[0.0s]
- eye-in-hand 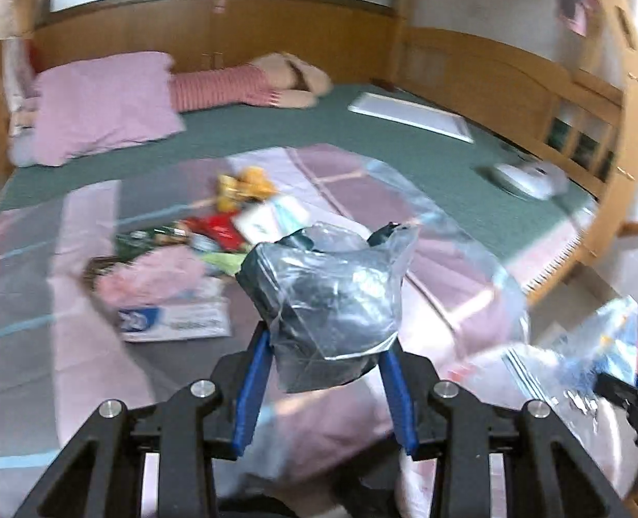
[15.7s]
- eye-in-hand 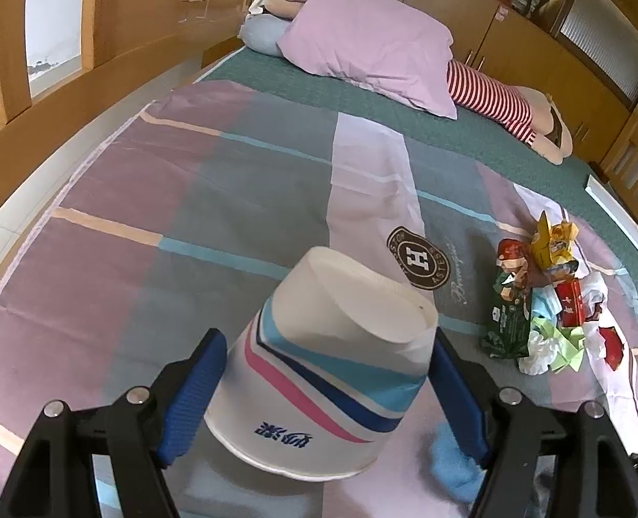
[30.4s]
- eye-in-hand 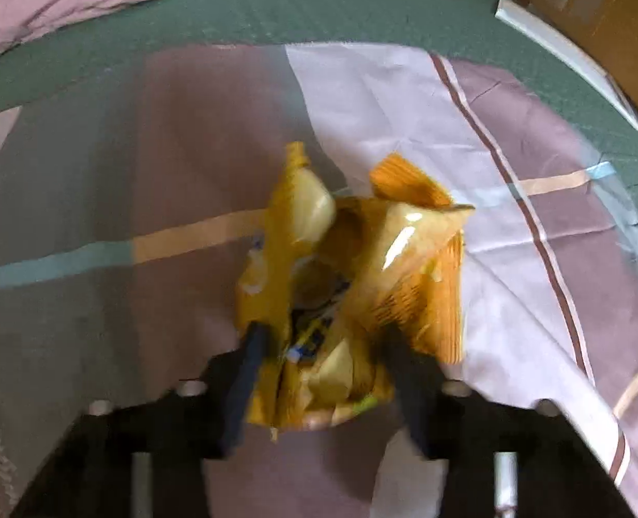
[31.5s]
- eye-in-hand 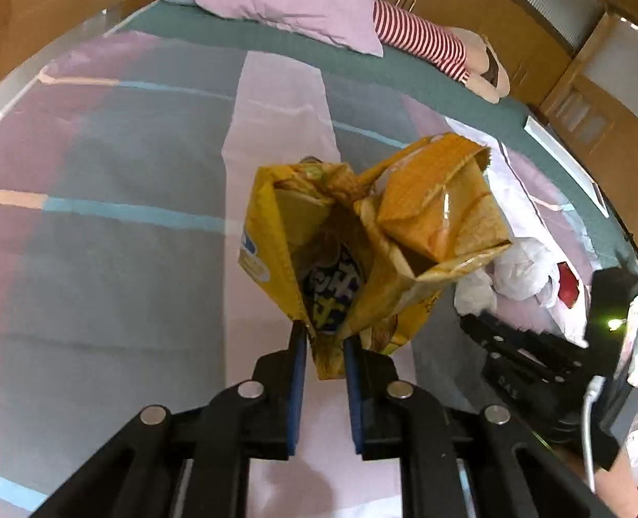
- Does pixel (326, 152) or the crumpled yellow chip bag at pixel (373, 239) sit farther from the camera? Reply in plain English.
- Of pixel (326, 152) and the crumpled yellow chip bag at pixel (373, 239), the camera is farther from pixel (326, 152).
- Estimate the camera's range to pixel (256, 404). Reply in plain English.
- By my estimate, pixel (256, 404) is 0.072m from the camera.
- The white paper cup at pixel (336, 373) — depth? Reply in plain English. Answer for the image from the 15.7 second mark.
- Measured from the camera, the white paper cup at pixel (336, 373) is 0.095m away.
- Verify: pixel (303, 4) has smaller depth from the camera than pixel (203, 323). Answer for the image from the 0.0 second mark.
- No
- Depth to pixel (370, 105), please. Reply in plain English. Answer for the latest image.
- The picture puts pixel (370, 105) at a depth of 0.458m.
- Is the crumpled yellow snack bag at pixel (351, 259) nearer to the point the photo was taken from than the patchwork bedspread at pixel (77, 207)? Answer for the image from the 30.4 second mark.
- Yes
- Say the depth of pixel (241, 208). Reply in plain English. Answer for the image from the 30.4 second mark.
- Pixel (241, 208) appears at a camera distance of 0.164m.
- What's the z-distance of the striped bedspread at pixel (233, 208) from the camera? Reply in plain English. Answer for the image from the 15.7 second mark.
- From where the picture was taken, the striped bedspread at pixel (233, 208) is about 0.307m away.
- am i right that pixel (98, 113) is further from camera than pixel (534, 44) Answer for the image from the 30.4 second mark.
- No
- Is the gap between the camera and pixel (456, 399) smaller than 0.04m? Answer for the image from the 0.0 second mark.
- No
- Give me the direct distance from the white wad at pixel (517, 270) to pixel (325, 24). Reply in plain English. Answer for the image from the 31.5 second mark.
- As the crow flies, the white wad at pixel (517, 270) to pixel (325, 24) is 0.651m.
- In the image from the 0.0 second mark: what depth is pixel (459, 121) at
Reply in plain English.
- From where the picture was taken, pixel (459, 121) is about 1.275m away.
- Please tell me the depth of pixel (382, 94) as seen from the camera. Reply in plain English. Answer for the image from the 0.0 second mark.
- The distance from the camera to pixel (382, 94) is 1.491m.
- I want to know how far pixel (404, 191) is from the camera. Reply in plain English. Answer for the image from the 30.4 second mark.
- Along the camera's viewing axis, pixel (404, 191) is 0.098m out.
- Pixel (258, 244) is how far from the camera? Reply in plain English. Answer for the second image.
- Pixel (258, 244) appears at a camera distance of 0.286m.
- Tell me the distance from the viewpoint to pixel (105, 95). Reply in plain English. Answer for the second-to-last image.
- Pixel (105, 95) is at a depth of 0.190m.
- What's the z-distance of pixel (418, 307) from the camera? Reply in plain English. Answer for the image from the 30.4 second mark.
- The range from the camera to pixel (418, 307) is 0.103m.
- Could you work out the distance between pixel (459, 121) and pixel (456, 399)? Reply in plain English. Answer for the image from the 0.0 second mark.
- The 3D distance between pixel (459, 121) and pixel (456, 399) comes to 1.510m.
